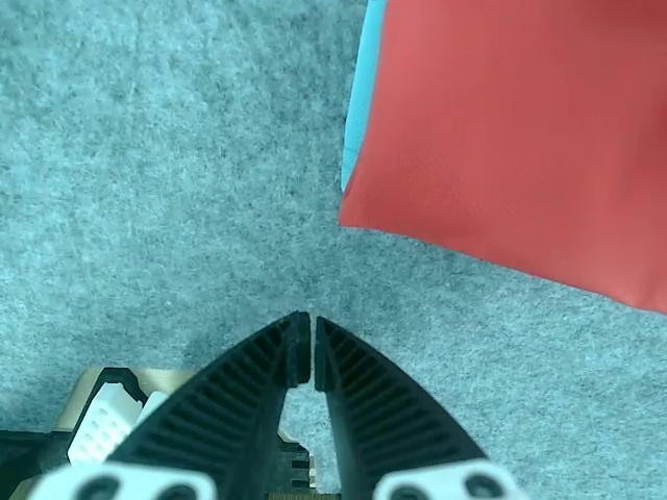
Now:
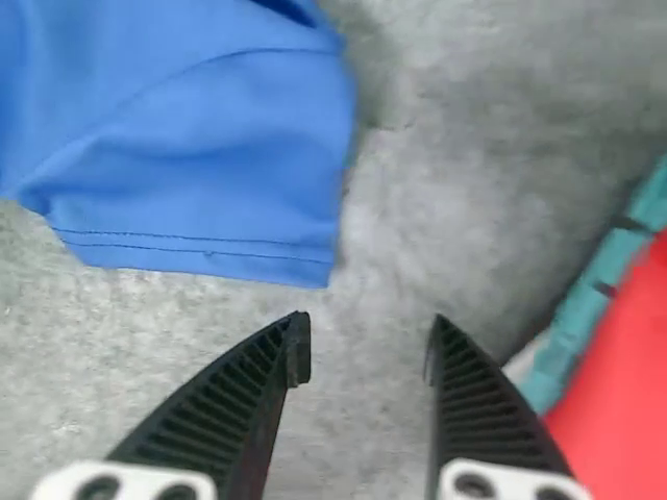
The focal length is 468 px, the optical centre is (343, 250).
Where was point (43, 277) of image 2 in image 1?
out of view
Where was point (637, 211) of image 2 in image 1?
out of view
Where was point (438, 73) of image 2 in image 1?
out of view
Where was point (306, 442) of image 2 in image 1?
[230, 258]
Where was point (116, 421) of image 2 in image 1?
[38, 284]
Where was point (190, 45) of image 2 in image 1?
out of view
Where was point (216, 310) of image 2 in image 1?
[71, 113]
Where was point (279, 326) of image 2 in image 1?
on the gripper
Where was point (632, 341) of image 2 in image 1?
out of view
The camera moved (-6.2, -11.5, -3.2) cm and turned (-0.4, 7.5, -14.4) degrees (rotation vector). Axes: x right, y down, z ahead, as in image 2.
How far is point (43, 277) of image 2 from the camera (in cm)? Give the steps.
Match in image 1: out of view, so can't triangulate
Depth by eye ≈ 20.6 cm
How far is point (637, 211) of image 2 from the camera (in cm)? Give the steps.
Match in image 1: out of view, so can't triangulate
Depth by eye ≈ 16.5 cm
